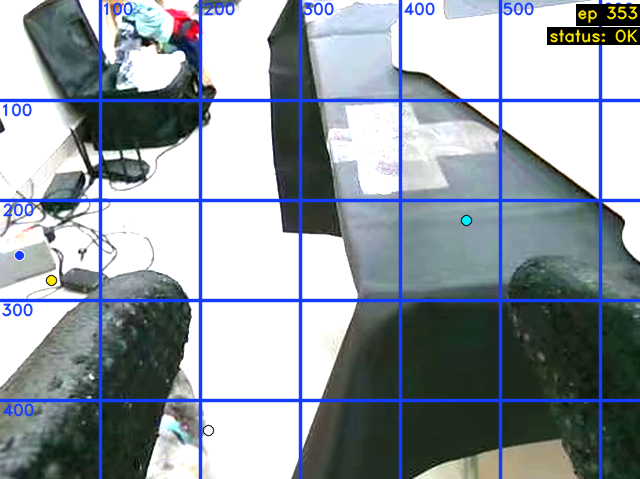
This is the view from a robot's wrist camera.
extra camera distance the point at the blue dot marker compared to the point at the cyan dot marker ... 106.2 cm
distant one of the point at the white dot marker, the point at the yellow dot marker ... the point at the yellow dot marker
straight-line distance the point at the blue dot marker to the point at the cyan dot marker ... 135.4 cm
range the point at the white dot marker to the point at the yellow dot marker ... 66.1 cm
